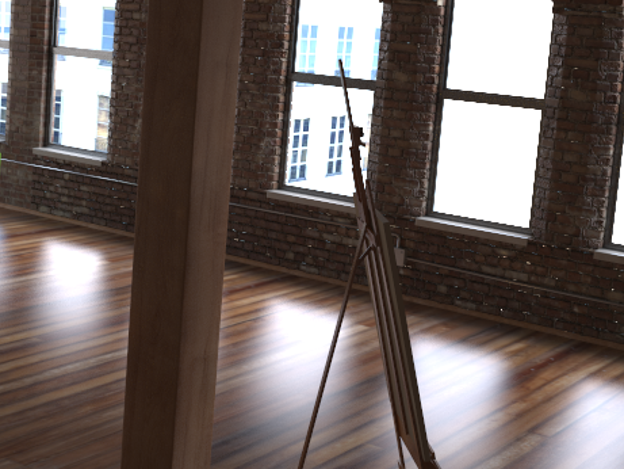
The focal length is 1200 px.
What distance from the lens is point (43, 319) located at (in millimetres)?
8446

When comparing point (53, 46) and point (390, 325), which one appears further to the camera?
point (53, 46)

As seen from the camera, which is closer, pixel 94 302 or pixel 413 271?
pixel 94 302

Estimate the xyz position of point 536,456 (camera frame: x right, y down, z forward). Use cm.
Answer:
(121, 120, 674)

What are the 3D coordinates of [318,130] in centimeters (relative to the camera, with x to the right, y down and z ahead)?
(5, -90, 1046)

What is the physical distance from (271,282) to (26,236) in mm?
2551

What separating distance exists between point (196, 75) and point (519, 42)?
503 centimetres

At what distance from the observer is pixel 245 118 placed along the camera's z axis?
10.7 metres

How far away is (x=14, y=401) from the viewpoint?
22.1ft

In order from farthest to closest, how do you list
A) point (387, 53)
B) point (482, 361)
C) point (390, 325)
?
point (387, 53)
point (482, 361)
point (390, 325)

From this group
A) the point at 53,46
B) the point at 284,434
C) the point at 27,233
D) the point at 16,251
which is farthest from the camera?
the point at 53,46

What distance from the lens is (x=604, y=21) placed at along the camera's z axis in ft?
29.1

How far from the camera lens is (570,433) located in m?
7.17

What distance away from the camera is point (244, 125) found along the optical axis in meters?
10.7

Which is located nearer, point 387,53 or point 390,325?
point 390,325

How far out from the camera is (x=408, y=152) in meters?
9.83

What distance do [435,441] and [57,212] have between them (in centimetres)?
631

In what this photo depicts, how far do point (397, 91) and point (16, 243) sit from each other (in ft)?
12.3

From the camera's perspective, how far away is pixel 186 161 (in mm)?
4990

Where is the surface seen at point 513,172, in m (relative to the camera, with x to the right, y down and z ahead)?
(1.56, -0.49, 9.55)

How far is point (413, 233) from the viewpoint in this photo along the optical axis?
989 cm

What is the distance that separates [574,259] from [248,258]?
299 centimetres

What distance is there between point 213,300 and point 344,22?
5.41 meters
